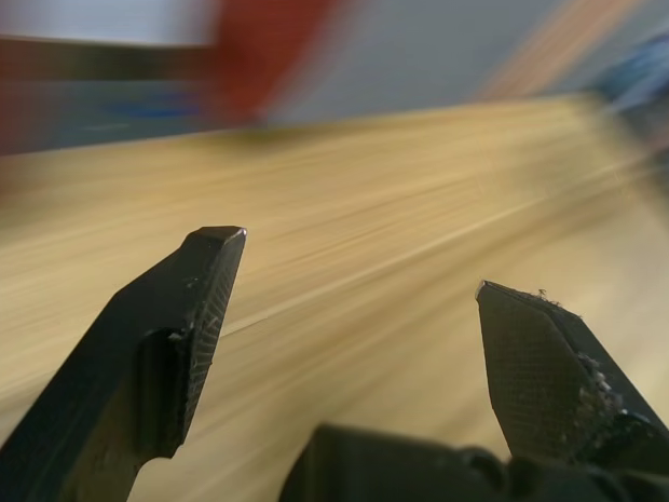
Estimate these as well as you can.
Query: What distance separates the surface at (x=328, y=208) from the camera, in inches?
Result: 9 inches
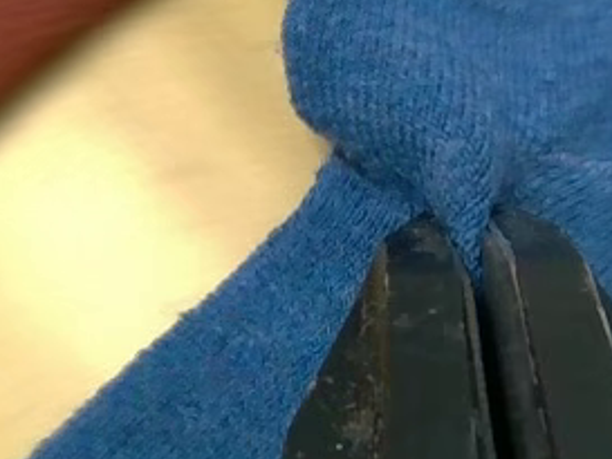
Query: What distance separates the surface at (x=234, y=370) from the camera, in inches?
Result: 4 inches
